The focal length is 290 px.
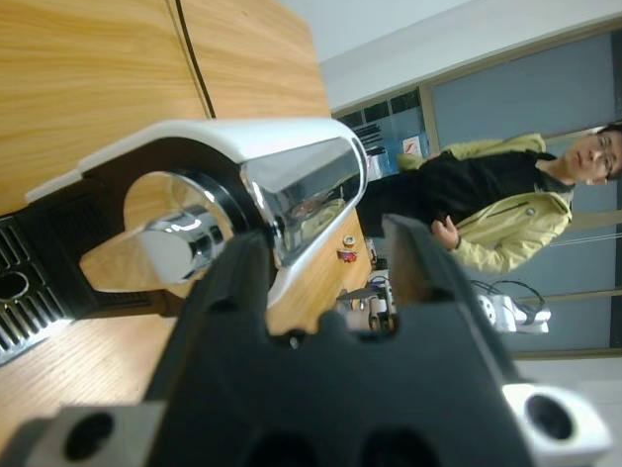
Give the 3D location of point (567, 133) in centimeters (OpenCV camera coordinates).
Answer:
(178.1, -69.9, 201.0)

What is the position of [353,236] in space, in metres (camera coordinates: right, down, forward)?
(0.140, 0.012, 0.964)

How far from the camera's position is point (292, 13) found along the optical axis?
2.632 ft

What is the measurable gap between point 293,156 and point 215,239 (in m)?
0.060

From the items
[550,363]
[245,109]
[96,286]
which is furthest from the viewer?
[550,363]

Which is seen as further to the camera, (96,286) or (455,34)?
(455,34)

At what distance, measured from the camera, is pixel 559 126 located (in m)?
2.015

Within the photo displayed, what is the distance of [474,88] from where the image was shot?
2138mm

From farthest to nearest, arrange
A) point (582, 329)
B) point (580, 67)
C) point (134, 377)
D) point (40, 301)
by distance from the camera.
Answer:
1. point (582, 329)
2. point (580, 67)
3. point (134, 377)
4. point (40, 301)

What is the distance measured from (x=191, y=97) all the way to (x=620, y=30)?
9.039ft

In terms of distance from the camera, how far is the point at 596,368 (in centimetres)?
234.6

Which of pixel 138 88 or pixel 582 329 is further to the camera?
pixel 582 329

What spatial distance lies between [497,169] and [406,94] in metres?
1.625

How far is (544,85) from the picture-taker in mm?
1988

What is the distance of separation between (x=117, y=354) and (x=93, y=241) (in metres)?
0.141

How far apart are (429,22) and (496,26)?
1.366ft

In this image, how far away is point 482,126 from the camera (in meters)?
2.177

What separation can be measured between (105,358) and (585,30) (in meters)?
2.801

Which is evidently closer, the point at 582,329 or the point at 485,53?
the point at 485,53

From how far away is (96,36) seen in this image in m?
0.297

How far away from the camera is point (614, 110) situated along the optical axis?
6.172 ft

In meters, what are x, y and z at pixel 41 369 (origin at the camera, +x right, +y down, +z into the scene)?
(-0.198, 0.099, 0.209)

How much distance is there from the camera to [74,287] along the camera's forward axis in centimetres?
20.1
